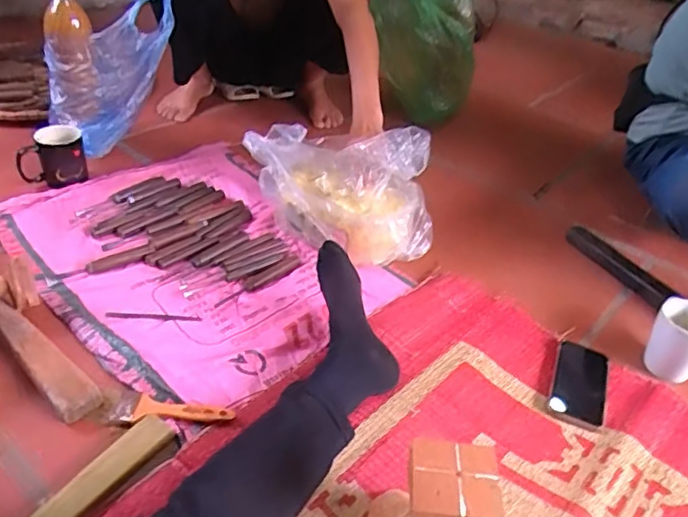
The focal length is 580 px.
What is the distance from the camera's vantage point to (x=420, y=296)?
928mm

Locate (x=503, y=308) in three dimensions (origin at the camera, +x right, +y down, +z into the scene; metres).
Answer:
(0.254, 0.079, 0.924)

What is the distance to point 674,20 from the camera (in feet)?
3.352

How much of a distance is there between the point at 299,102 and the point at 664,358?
98.5 cm

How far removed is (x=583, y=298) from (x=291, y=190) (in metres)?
0.530

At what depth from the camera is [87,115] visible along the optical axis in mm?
1098

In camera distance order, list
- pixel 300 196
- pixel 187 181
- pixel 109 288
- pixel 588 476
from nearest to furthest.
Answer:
pixel 588 476, pixel 109 288, pixel 300 196, pixel 187 181

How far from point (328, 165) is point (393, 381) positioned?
38.1 cm

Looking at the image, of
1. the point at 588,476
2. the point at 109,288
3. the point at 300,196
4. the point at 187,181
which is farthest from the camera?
the point at 187,181

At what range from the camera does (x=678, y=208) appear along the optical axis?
0.845 m

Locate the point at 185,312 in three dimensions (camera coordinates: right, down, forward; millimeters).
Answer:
(-234, 79, 855)

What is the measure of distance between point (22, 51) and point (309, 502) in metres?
1.273

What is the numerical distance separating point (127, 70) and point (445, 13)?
69.6 cm

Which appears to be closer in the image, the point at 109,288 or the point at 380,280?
the point at 109,288

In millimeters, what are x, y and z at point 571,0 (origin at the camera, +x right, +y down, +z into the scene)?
(870, -988, 2226)

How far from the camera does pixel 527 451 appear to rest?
28.71 inches

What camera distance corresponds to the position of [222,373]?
0.769 meters

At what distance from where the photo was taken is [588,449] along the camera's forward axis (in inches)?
28.99

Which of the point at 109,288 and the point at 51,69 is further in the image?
the point at 51,69

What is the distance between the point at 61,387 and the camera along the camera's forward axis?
2.240 feet

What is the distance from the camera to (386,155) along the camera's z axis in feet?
3.055

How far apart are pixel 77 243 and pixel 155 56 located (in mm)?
409

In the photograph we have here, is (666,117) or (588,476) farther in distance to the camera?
(666,117)
